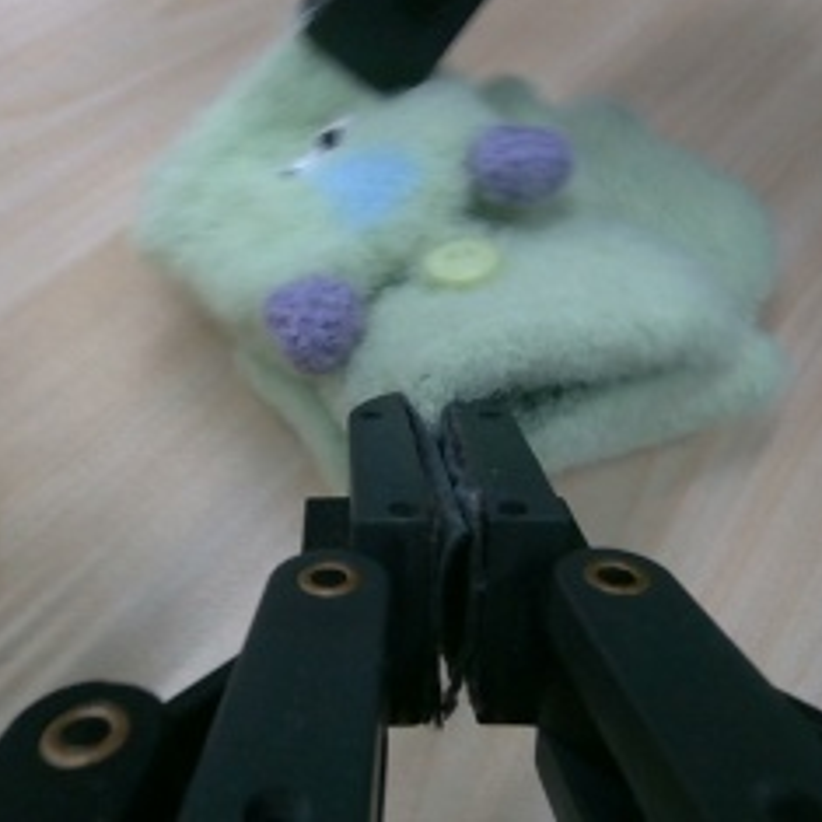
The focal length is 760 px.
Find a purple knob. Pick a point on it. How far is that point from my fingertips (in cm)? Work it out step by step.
Where the fingertips would meet: at (428, 453), depth ~ 11.4 cm
Purple knob: at (316, 306), depth ~ 12.0 cm
Ahead = object depth - fingertip depth = 12.0 - 11.4 = 0.6 cm
Right of the fingertips ~ -1.7 cm
Down from the fingertips ~ -2.3 cm
Distance = sqrt(ahead**2 + right**2 + down**2) = sqrt(0.6**2 + (-1.7)**2 + (-2.3)**2) = 2.9 cm
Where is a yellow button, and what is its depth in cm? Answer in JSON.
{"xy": [463, 260], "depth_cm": 12.6}
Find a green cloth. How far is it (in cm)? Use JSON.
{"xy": [603, 334], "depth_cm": 12.2}
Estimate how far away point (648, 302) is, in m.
0.12
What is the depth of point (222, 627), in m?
0.14
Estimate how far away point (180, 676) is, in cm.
13.1
